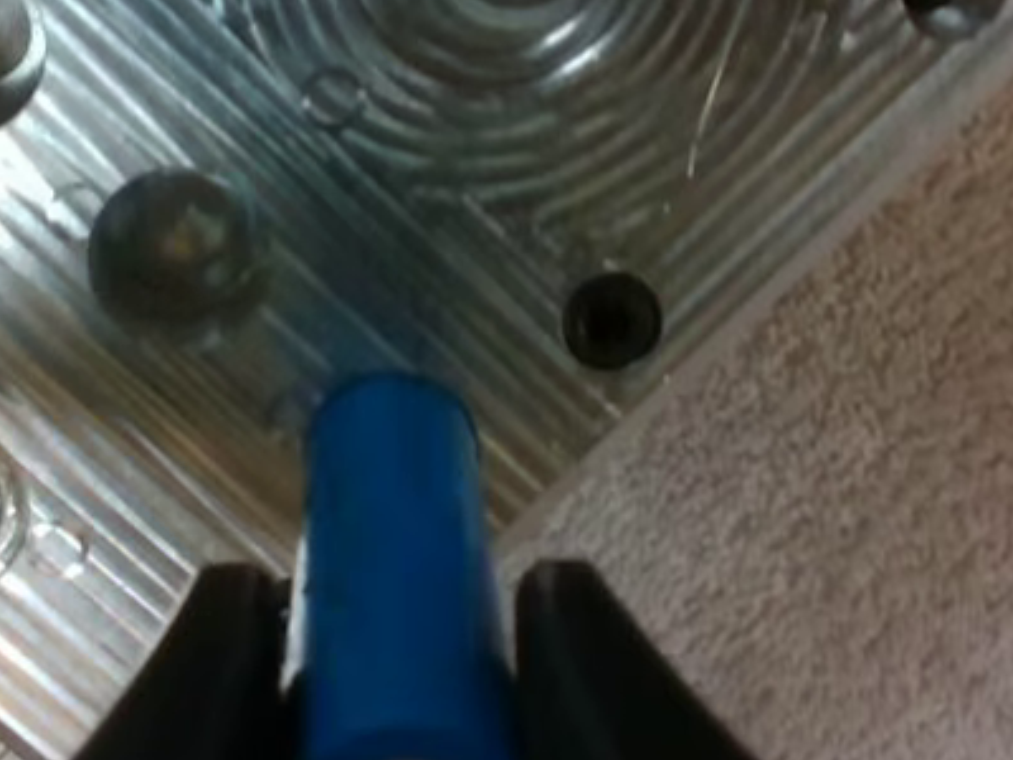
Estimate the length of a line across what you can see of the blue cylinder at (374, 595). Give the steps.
Real span ≈ 1.4 cm
Opposite edges: (305, 595), (495, 595)
Apparent span = 495 - 305 = 190 px
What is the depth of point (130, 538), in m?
0.162
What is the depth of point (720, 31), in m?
0.155
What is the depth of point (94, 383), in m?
0.158
